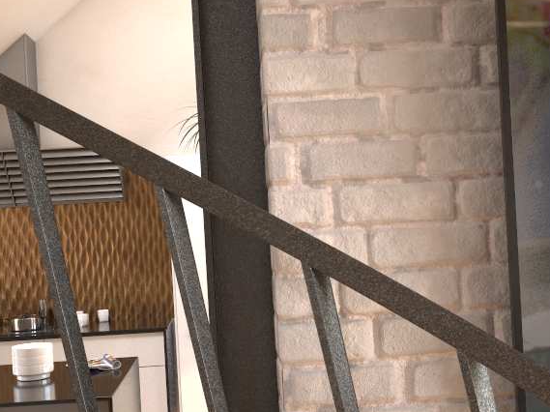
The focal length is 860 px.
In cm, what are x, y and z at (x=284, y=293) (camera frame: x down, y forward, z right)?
(14, 136, 2)

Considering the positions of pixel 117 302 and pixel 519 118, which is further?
pixel 117 302

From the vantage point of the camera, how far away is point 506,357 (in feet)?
3.82

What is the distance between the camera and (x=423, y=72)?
1.38 m

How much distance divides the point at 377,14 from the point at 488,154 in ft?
0.94

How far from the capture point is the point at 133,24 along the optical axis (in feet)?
19.9

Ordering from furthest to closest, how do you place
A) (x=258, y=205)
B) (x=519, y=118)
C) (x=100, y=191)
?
1. (x=100, y=191)
2. (x=258, y=205)
3. (x=519, y=118)

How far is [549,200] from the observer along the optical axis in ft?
4.29

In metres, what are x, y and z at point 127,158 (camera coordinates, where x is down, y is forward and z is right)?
(-0.07, 1.30, -0.23)

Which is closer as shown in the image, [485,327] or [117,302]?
[485,327]

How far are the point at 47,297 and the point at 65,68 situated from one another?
1.62 metres

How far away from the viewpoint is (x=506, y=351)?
116cm

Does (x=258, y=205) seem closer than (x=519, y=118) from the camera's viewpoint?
No

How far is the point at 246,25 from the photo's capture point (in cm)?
153

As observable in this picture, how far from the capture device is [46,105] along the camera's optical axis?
1.29 meters

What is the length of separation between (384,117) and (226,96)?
304 millimetres

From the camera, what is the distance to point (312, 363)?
1367 millimetres

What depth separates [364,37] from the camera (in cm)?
138

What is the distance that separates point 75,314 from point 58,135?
4908 mm

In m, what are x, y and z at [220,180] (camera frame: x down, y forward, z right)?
(-0.05, 1.52, -0.10)

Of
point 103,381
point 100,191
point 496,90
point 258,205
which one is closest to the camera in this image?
point 496,90

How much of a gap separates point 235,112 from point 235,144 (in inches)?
2.2

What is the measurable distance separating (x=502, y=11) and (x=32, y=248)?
516 centimetres
